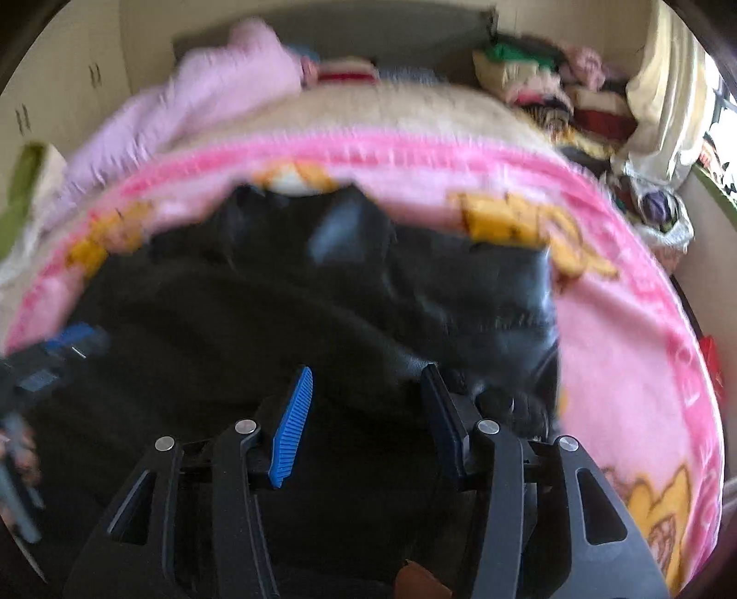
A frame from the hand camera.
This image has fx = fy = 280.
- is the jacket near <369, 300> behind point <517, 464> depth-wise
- yes
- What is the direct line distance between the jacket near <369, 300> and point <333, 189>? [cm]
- around 14.7 centimeters
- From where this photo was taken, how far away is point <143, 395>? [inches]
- around 4.8 inches
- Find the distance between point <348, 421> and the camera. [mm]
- around 119 millimeters
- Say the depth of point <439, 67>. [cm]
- around 118.8 centimeters
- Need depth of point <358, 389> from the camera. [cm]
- around 12.3 centimeters
